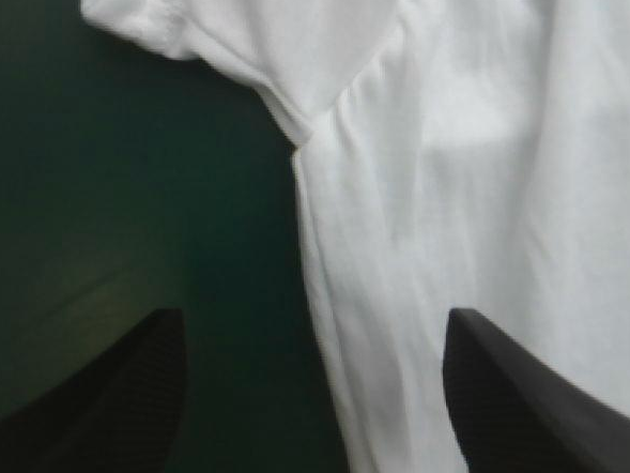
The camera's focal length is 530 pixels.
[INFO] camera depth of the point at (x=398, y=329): 14 cm
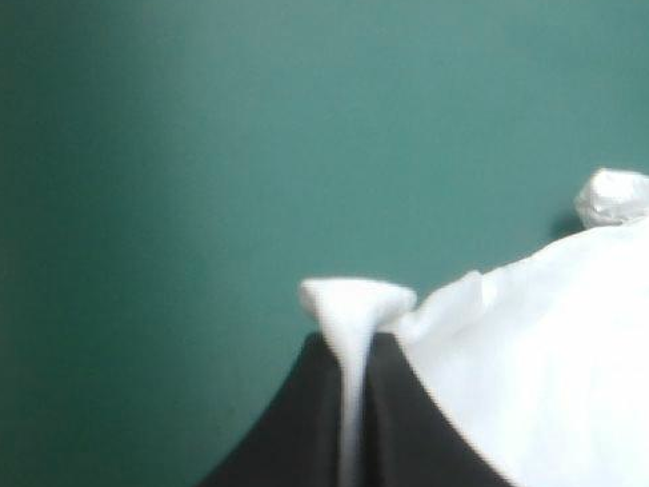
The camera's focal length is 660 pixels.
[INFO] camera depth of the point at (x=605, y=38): 57 cm
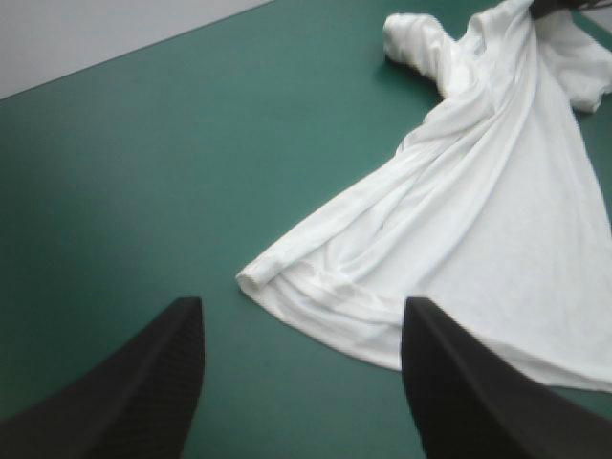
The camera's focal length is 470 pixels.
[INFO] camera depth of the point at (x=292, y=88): 62 cm
